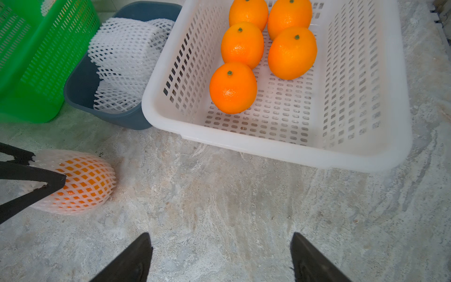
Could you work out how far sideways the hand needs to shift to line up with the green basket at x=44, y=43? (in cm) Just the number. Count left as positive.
32.3
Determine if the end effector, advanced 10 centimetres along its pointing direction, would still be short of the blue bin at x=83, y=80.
Yes
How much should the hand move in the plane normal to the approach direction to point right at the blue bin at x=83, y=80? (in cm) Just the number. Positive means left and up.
[24.8, 6.4]
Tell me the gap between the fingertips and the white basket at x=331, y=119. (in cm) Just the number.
22.9
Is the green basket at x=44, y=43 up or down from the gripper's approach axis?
up
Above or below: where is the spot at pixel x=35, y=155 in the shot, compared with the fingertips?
Above
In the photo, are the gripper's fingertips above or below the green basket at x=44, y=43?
Below
